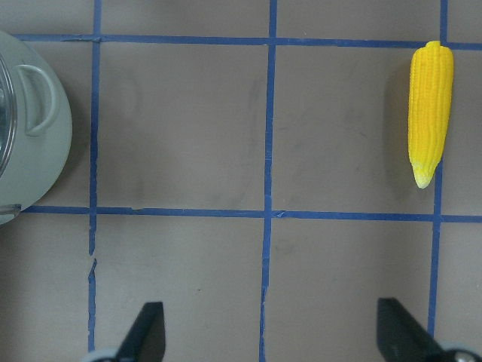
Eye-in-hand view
- If this photo were rotated a quarter turn anticlockwise, which part would the corn at pixel [432, 60] end up in, top or bottom?
- Top.
- Which of the corn at pixel [432, 60] or the lid at pixel [7, 97] does not have the other one to its left, from the camera's view?
- The lid.
- Suppose the lid at pixel [7, 97] gets bumped rightward in the photo. Does that move it toward the centre?
- Yes.
